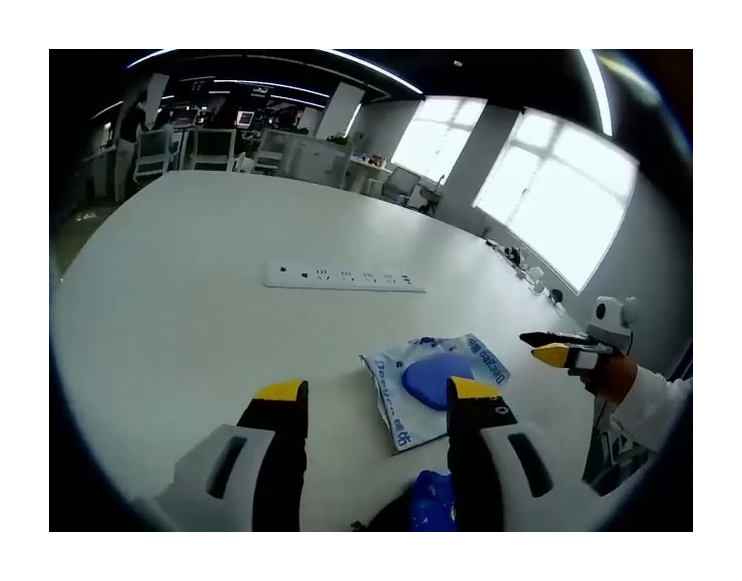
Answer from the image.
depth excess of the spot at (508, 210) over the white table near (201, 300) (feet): 6.2
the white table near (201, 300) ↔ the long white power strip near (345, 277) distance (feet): 0.7
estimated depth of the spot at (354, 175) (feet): 10.2
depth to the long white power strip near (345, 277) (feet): 1.1
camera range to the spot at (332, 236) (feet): 1.4
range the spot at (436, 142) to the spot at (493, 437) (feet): 12.9
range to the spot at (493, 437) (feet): 0.2
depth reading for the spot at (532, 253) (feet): 6.0
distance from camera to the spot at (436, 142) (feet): 9.5
